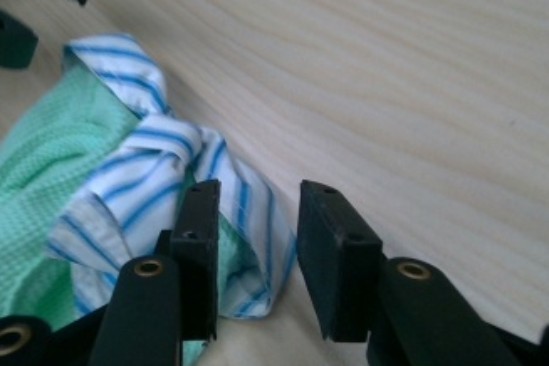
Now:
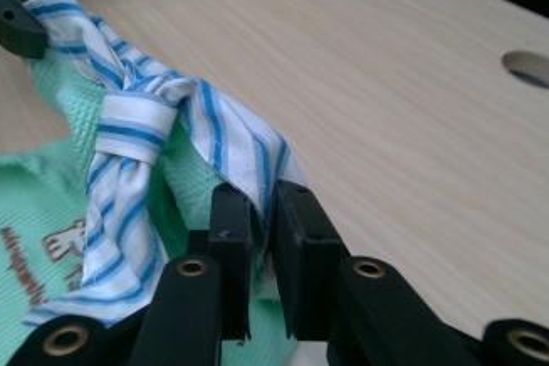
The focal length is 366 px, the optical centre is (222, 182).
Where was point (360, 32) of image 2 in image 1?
out of view
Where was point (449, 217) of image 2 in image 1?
[443, 198]
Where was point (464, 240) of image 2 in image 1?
[466, 230]
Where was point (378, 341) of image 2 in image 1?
on the gripper
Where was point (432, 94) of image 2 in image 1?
[420, 19]
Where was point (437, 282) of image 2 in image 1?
hidden
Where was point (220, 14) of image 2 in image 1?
out of view
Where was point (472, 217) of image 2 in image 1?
[479, 192]
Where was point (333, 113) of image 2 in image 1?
[284, 76]
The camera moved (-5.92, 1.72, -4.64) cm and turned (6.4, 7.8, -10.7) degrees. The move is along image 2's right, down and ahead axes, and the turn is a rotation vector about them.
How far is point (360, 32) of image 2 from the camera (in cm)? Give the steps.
Match in image 1: out of view, so can't triangulate
Depth: about 29.9 cm
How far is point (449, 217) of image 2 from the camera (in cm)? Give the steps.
Match in image 1: (443, 198)
Lens distortion: small
Without the rotation = (443, 198) rotated by (-6.4, -7.8, 10.7) degrees = (373, 271)
Disparity in x = 373 - 449 = -76 px
Pixels from centre = 373 - 222 = 151 px
Depth = (focal length * move right - pixels from centre * move ahead) / disparity = (366 * (-5.92) - 151 * (-4.64)) / (-76) = (-2166.72 - (-700.64)) / (-76) = -1466.08 / (-76) = 19.3 cm
